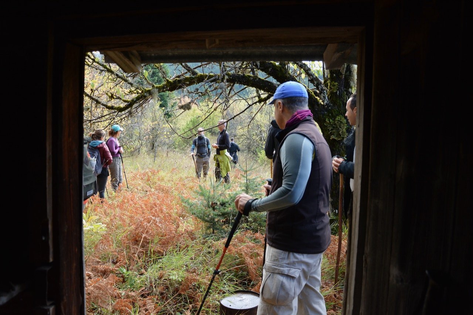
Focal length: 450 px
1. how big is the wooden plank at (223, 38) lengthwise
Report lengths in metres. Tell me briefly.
It's 1.54 m long.
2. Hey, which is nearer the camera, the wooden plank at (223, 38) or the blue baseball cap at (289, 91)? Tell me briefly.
That would be the wooden plank.
